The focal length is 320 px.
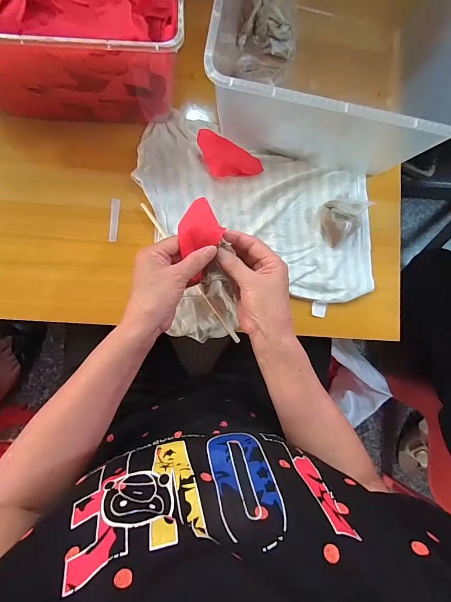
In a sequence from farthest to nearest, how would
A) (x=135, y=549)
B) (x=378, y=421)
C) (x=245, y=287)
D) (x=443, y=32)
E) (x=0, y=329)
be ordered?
(x=378, y=421) > (x=0, y=329) > (x=443, y=32) > (x=245, y=287) > (x=135, y=549)

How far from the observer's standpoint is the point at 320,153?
0.461 m

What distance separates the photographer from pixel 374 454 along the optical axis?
954mm

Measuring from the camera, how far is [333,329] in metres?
0.453

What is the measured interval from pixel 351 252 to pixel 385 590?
1.252 feet

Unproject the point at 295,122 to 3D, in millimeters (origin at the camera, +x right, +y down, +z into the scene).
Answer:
(98, -248, 438)

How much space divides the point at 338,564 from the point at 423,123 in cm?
39.6

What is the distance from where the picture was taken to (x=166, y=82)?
364 millimetres

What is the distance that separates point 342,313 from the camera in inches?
17.89

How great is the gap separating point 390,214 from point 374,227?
0.029 meters

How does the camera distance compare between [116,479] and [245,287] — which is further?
[245,287]

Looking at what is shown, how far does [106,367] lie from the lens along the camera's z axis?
310mm

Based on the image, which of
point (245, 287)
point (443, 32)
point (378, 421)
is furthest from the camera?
point (378, 421)

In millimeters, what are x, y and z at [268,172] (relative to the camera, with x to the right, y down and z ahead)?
(62, -186, 456)

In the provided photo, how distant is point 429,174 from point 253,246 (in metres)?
0.955

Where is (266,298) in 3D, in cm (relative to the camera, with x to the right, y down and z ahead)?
(4.3, -0.3, 33.7)

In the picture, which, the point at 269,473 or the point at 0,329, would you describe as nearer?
the point at 269,473

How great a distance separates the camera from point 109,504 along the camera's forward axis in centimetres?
21.9

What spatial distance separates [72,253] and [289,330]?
30.1 cm

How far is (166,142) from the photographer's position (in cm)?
44.2

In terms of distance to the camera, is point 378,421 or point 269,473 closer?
point 269,473

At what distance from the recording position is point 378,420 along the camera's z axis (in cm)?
97.3

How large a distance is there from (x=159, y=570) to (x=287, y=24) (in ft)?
2.065
